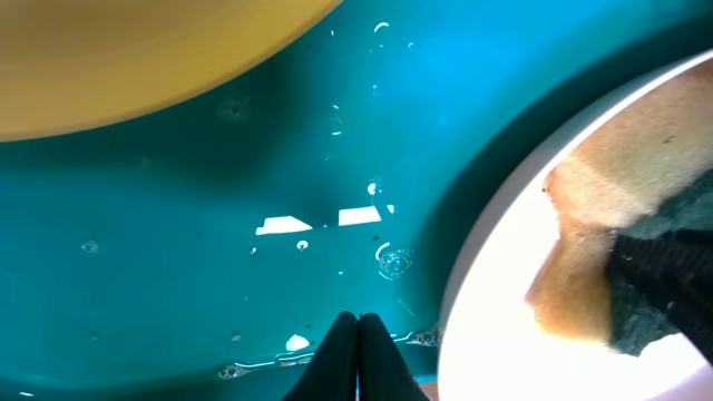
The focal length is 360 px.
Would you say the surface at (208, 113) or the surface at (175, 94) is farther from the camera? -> The surface at (208, 113).
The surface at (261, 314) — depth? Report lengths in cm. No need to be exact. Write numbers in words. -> Thirteen centimetres.
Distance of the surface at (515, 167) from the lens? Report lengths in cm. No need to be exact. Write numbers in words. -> Twelve centimetres.
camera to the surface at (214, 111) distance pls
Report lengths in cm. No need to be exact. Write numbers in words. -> Nine centimetres.
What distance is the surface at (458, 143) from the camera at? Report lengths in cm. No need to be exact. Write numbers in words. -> Eleven centimetres.
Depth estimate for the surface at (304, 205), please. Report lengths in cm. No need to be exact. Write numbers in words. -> Eleven centimetres.
